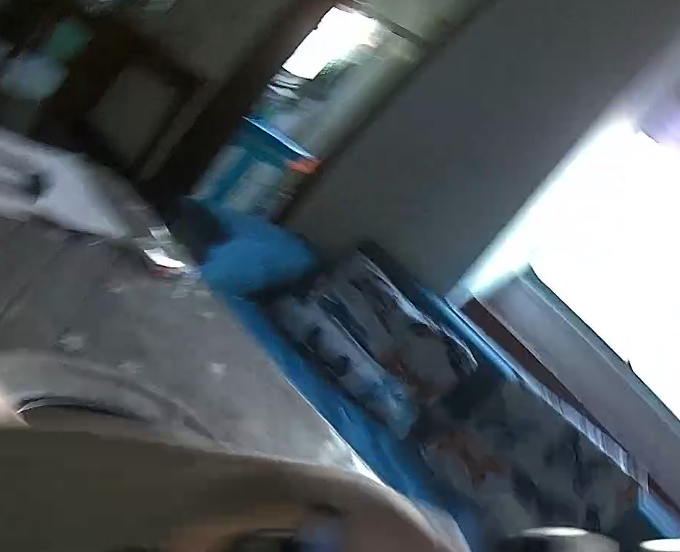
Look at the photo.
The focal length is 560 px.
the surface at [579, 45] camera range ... 2.03 metres
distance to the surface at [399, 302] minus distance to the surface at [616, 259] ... -0.60 metres
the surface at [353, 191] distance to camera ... 2.31 metres
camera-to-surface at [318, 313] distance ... 1.81 metres
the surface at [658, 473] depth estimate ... 2.14 metres
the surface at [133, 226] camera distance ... 0.71 metres
